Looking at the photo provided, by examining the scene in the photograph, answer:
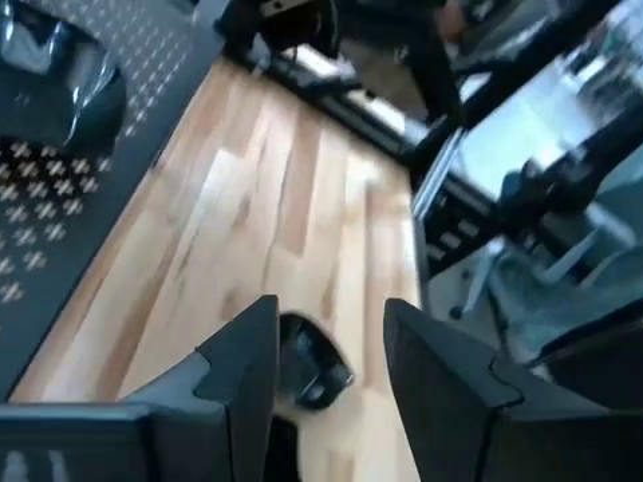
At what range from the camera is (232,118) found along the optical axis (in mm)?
557

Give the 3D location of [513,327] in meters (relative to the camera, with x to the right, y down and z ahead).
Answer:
(1.145, 0.517, 2.634)

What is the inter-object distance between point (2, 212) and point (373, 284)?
425mm

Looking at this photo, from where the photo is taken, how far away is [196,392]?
5.9cm

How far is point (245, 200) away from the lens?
48.6 cm

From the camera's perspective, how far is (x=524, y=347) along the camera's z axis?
2586mm

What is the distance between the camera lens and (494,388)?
0.211 feet

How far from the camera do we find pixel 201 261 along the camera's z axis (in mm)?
404

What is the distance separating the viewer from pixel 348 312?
1.597 feet

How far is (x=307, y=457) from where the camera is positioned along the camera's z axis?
1.178ft

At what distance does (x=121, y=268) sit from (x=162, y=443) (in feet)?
1.155

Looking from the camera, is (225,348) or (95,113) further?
(95,113)

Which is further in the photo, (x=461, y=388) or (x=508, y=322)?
(x=508, y=322)

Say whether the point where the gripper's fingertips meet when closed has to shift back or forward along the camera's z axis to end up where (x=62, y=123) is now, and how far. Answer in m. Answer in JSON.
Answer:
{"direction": "forward", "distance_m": 0.082}

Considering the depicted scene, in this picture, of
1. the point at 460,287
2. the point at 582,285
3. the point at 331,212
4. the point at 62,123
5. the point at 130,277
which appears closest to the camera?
the point at 62,123

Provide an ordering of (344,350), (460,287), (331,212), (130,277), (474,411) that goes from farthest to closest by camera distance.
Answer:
1. (460,287)
2. (331,212)
3. (344,350)
4. (130,277)
5. (474,411)

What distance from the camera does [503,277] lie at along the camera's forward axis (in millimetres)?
2701

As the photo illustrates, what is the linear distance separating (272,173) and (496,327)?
7.667 ft

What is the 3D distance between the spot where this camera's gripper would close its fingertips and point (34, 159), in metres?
0.167

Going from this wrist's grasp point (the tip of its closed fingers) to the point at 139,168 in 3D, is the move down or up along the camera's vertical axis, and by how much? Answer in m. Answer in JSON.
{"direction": "up", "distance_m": 0.059}

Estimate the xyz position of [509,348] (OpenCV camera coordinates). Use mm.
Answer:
(1106, 636, 2596)

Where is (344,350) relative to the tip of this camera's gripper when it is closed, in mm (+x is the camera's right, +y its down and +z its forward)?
(19, 94, 343)

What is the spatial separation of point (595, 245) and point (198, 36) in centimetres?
211.0

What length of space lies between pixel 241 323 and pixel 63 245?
0.130 meters

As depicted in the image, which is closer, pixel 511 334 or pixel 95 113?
pixel 95 113

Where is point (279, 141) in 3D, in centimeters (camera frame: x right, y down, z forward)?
(-5.8, -13.6, 59.2)

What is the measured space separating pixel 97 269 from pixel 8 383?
8.40 inches
